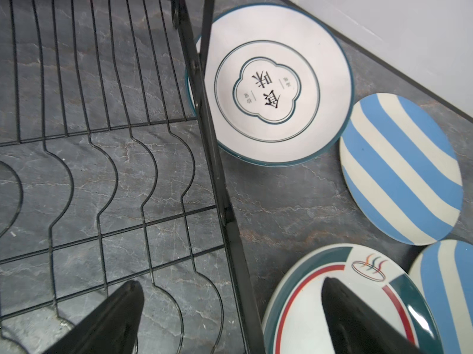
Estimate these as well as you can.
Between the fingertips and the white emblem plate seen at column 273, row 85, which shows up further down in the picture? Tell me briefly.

In the picture, the fingertips appear further down.

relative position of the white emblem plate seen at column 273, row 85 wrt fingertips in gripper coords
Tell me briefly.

The move is 5.3 centimetres to the right, 7.1 centimetres up and 22.3 centimetres forward.

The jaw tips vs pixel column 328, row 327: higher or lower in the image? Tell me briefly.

The jaw tips are higher in the image.

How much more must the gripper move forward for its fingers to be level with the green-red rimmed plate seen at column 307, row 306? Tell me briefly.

It's 6.9 centimetres.

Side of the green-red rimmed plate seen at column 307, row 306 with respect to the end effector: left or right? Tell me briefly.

That's right.

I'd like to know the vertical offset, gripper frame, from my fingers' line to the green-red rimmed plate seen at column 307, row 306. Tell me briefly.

A correction of 12.2 centimetres down.

